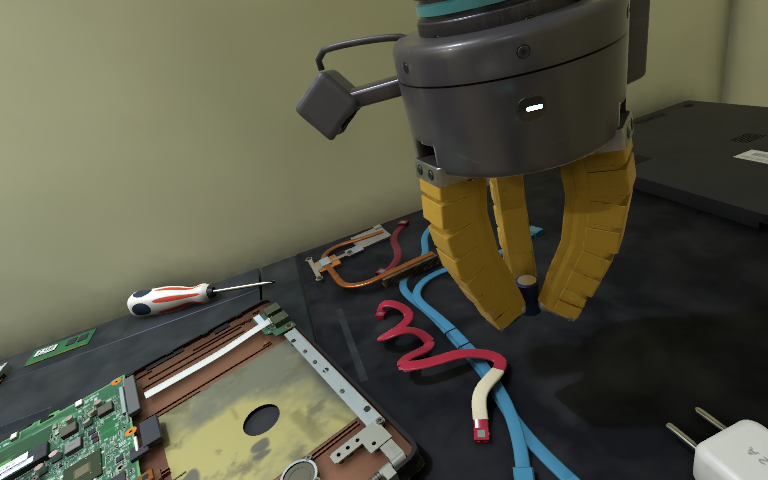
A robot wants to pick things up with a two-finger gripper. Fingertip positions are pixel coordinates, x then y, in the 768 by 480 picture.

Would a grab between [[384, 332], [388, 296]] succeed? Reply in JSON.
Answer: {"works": true}

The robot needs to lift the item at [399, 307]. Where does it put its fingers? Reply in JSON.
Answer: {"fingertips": [[391, 332], [393, 294]]}

